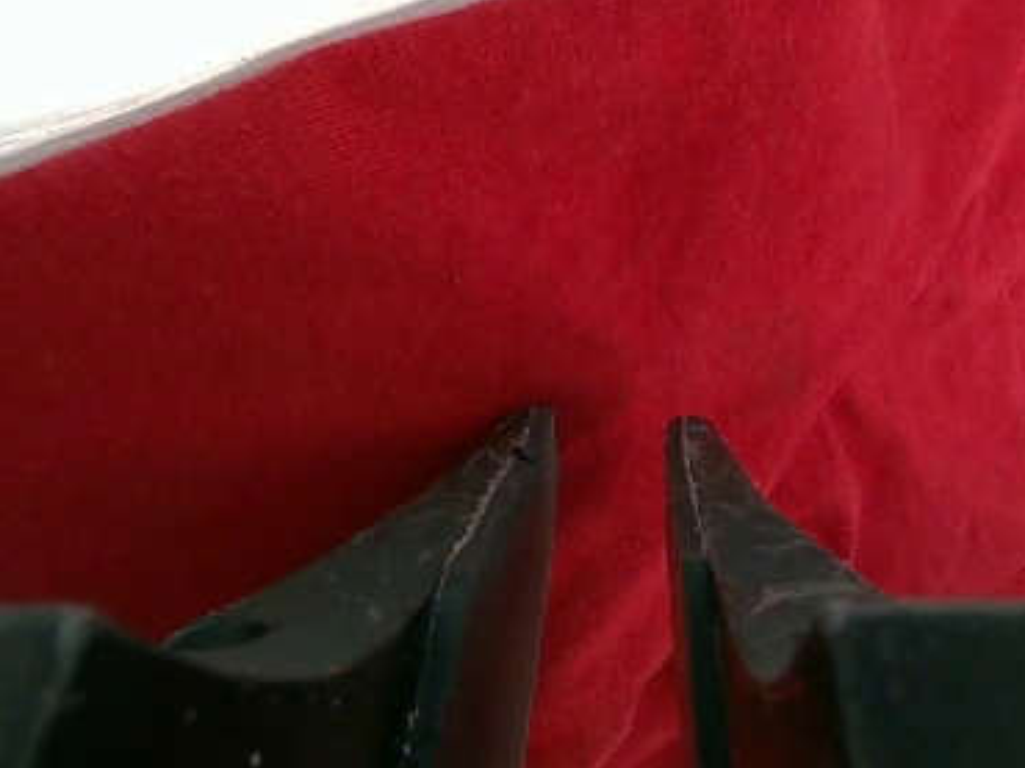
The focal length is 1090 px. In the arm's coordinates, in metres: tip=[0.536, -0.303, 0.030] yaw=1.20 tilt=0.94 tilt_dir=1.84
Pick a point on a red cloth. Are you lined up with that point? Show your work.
Red cloth: pixel (818, 181)
Spot straight below the gripper: (585, 430)
Offset right in the image ≈ 0.046 m
Offset up in the image ≈ 0.027 m
Image right, in the arm's axes = (cos(yaw), sin(yaw)) = (cos(1.20), sin(1.20)) = (0.362, 0.932)
Image up, in the arm's axes = (-sin(yaw), cos(yaw)) = (-0.932, 0.362)
Move = offset right * image right + offset up * image up = 0.046 * (0.362, 0.932) + 0.027 * (-0.932, 0.362) = (-0.009, 0.053) m
Target = tip + move = (0.536, -0.303) + (-0.009, 0.053) = (0.527, -0.250) m
Distance to move = sqrt((-0.009)^2 + 0.053^2) = 0.054 m
Lined up (within 0.02 m)? 0.054 >= 0.02, so no
